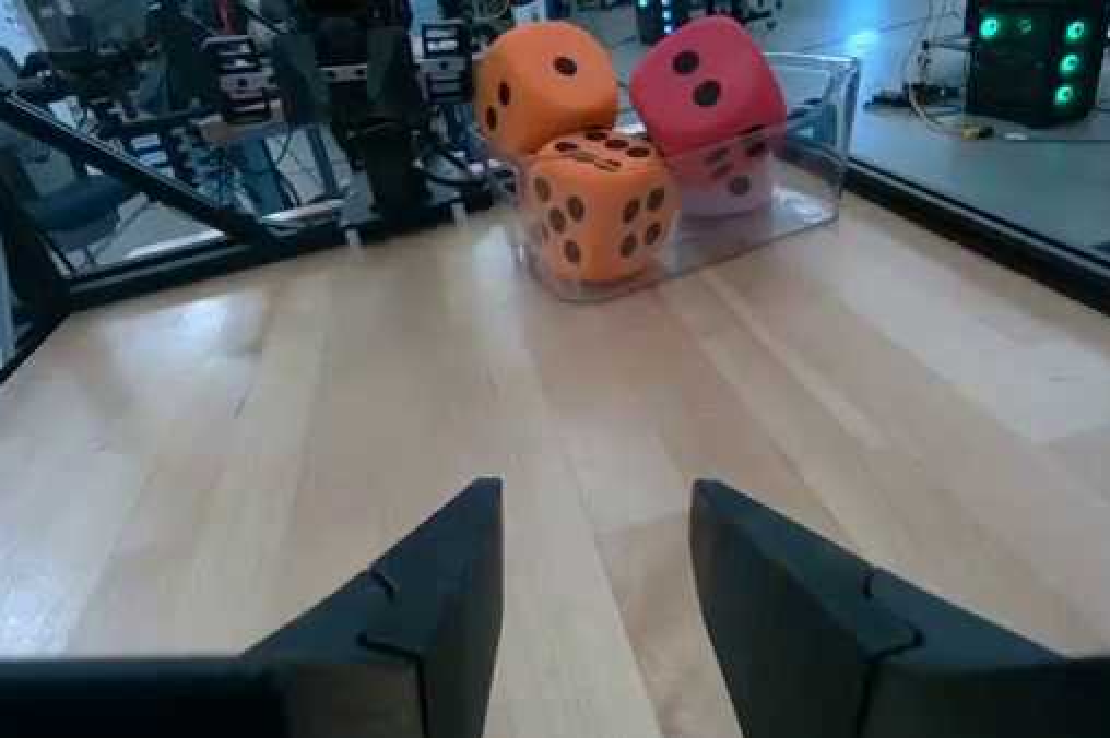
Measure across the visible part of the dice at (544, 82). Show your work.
True span ≈ 10.0 cm
Opposite edges: (474, 107), (609, 61)
Apparent span = √((609 - 474)² + (107 - 61)²) = 143 px
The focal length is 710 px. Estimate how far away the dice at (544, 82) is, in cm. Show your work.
Distance from the camera = focal length × true span / apparent span = 710 × 10.0 / 143 = 49.7 cm
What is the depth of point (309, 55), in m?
0.500
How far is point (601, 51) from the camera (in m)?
0.503
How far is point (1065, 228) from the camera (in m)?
2.156
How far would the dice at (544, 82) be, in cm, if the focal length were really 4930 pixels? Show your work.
Distance from the camera = focal length × true span / apparent span = 4930 × 10.0 / 143 = 344.8 cm
